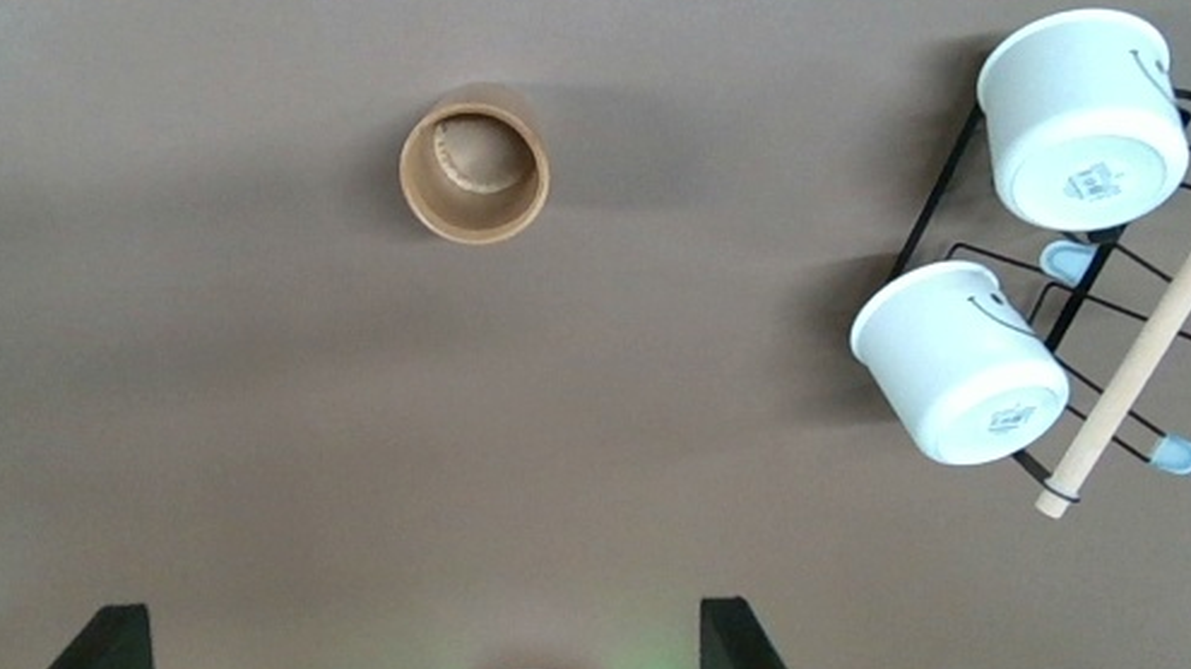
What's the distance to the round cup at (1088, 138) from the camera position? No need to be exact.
46 cm.

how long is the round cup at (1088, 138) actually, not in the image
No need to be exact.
12 cm.

